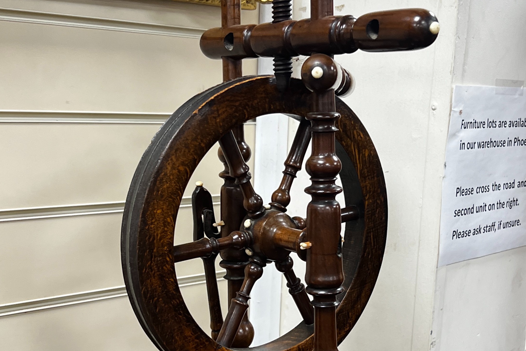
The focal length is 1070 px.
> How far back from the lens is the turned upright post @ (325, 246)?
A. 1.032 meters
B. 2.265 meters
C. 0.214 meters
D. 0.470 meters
A.
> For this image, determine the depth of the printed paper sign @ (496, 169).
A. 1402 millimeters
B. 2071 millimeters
A.
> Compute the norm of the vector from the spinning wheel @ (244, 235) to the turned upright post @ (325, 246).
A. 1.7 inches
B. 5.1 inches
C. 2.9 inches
B.
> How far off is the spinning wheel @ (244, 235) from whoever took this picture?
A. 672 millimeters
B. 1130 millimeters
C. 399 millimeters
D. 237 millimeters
B.
